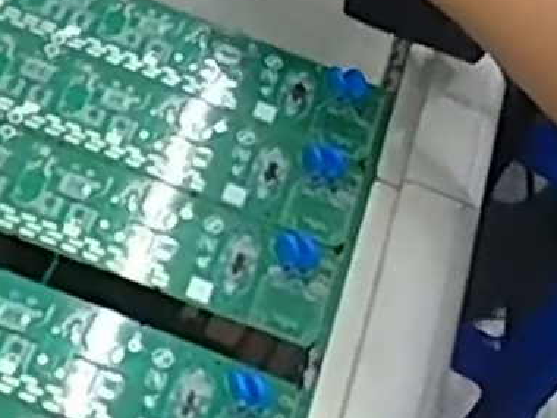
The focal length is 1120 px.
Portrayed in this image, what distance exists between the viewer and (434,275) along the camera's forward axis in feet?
1.53

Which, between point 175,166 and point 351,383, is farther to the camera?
point 175,166

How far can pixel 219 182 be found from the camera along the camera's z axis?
0.48m

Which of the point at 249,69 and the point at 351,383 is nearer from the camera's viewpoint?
the point at 351,383

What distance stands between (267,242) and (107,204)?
0.223 feet

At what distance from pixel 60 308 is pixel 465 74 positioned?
22.3cm

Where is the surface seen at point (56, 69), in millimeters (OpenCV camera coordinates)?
(-98, -61, 489)

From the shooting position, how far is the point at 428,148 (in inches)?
20.04

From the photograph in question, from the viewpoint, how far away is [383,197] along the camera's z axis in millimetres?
491

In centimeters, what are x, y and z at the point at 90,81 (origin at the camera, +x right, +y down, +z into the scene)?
(-8.3, -5.6, 48.9)

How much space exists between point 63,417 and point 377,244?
0.15 m

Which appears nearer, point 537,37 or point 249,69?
point 537,37

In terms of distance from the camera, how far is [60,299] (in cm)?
43.1

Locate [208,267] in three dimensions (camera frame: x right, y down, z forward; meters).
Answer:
(-0.028, 0.024, 0.455)

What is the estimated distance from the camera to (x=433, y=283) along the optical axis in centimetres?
46.2

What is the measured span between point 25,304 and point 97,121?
0.304 feet

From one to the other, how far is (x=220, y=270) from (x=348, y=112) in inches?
4.26

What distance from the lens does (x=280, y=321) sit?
452 mm

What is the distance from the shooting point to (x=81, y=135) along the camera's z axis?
0.47m

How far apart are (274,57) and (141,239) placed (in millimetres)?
117

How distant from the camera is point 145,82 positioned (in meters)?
0.50
